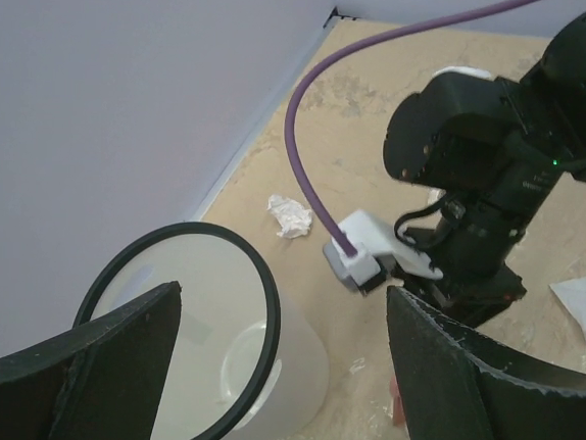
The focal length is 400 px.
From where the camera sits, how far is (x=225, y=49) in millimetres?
676

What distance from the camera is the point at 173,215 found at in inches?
27.44

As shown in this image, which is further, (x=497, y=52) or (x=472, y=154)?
(x=497, y=52)

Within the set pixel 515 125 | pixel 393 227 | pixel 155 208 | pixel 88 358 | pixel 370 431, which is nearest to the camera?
pixel 88 358

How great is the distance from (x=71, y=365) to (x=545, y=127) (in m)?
0.259

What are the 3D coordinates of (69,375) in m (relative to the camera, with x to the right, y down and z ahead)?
(-0.044, 0.030, 0.078)

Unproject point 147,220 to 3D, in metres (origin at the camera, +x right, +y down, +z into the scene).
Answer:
(-0.237, 0.000, 0.654)

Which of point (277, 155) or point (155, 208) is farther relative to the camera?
point (277, 155)

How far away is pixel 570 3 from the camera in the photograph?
2.067 ft

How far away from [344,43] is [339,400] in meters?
0.681

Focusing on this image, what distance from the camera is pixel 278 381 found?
1.016ft

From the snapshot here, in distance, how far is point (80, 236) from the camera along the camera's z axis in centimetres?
56.8

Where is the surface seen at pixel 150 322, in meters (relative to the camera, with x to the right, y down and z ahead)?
(-0.043, 0.031, 0.119)

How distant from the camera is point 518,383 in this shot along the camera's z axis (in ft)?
0.205

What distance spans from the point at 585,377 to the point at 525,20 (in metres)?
0.806

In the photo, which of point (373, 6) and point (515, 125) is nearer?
point (515, 125)

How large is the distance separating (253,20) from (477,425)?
2.474 ft

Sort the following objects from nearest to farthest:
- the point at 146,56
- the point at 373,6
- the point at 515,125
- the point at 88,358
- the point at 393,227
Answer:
the point at 88,358 → the point at 515,125 → the point at 393,227 → the point at 146,56 → the point at 373,6

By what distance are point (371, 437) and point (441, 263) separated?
0.275m

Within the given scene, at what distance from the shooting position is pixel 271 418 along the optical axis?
1.111 feet

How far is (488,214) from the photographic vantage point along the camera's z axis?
0.882 feet

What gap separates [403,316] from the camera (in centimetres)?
12.0

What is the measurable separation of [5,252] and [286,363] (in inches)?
15.65
